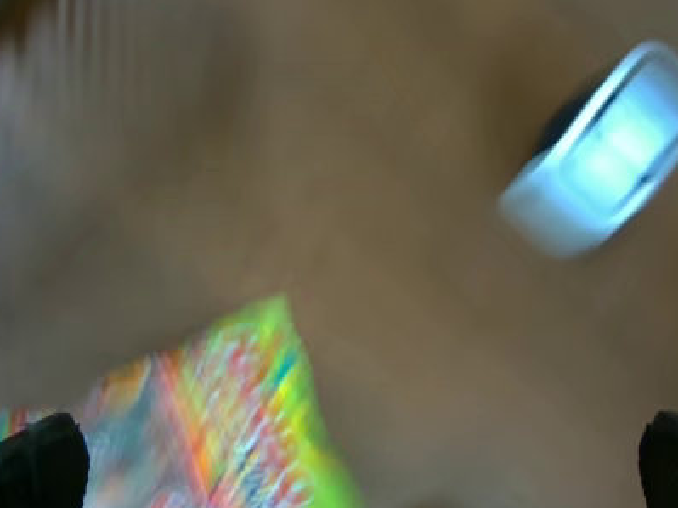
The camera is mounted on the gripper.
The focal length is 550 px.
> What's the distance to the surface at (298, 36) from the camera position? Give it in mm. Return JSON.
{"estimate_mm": 442}
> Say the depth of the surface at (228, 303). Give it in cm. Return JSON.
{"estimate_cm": 38.2}
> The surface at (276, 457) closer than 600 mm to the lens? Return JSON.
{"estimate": true}
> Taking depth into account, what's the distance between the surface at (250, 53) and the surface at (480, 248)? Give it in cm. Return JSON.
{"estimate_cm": 24.4}
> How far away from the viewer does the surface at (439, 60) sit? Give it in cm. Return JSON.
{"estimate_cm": 48.8}
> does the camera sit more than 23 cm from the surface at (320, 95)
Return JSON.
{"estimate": true}
